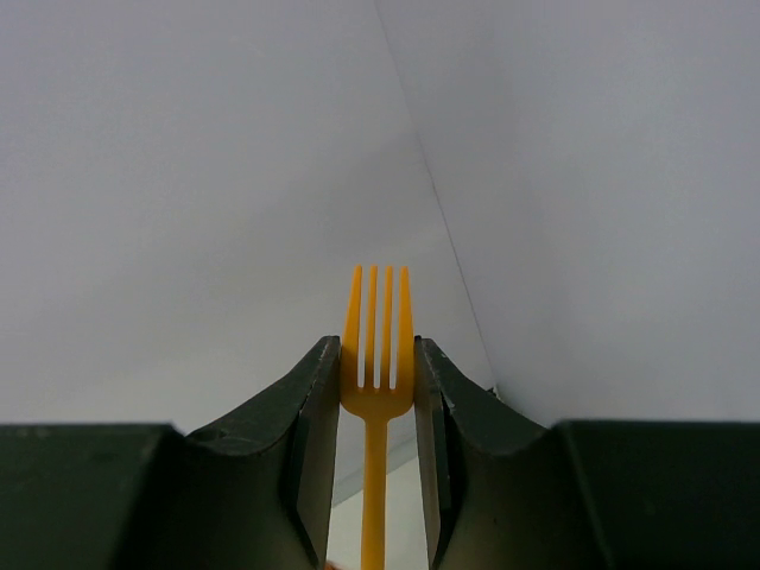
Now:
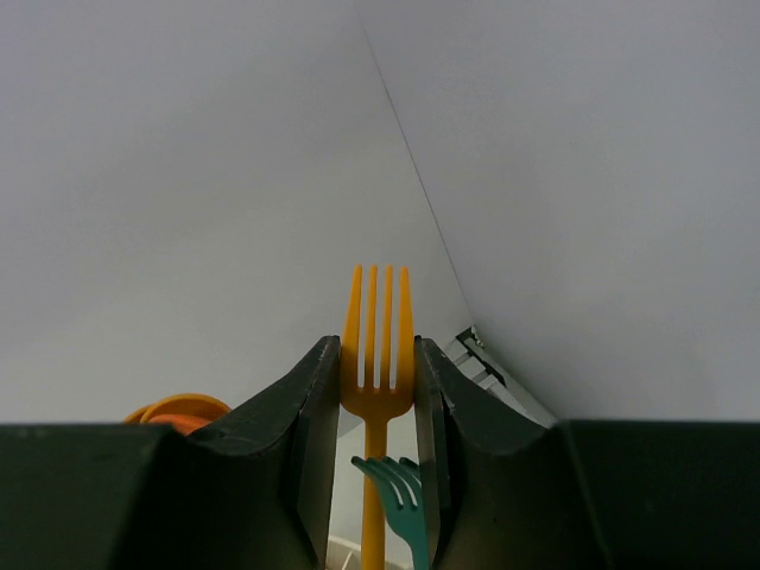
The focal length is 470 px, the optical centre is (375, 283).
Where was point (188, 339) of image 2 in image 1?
[244, 388]
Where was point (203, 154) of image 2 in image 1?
[275, 235]
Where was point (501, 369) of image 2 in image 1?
hidden
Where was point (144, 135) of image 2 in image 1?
[229, 220]
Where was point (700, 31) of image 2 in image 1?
[690, 228]
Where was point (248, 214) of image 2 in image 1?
[307, 284]
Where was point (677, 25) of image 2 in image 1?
[675, 219]
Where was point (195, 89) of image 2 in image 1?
[275, 183]
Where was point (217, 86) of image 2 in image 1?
[293, 181]
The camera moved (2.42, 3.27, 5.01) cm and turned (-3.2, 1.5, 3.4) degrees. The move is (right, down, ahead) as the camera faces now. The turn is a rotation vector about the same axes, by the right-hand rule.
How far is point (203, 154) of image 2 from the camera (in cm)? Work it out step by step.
Match in image 1: (275, 235)
Lens distortion: small
Corrected for the turn = (275, 235) rotated by (3.2, -1.5, -3.4) degrees = (258, 214)
Disparity in y = 214 − 154 = 60 px
Pixels from centre = 214 − 283 = -69 px
Depth = (focal length × move down − pixels from centre × move ahead) / disparity = (470 × 3.27 − (-69) × 5.01) / 60 = (1536.9 − (-345.69)) / 60 = 1882.59 / 60 = 31.4 cm
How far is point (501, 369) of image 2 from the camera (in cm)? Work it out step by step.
Match in image 1: hidden, so can't triangulate
Depth by eye ≈ 42.8 cm
